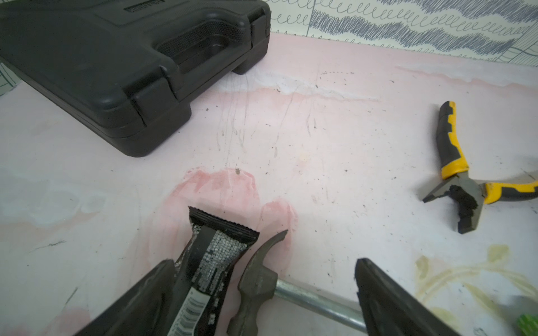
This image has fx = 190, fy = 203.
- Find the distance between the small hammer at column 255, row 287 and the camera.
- 11.5 centimeters from the camera.
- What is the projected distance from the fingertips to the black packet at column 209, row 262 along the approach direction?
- 1.6 centimeters along the approach axis.
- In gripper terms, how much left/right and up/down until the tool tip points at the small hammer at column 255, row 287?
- That's 0.6 centimeters to the left and 2.8 centimeters down.
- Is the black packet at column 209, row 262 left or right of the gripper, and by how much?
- My estimate is 3.5 centimeters to the left.
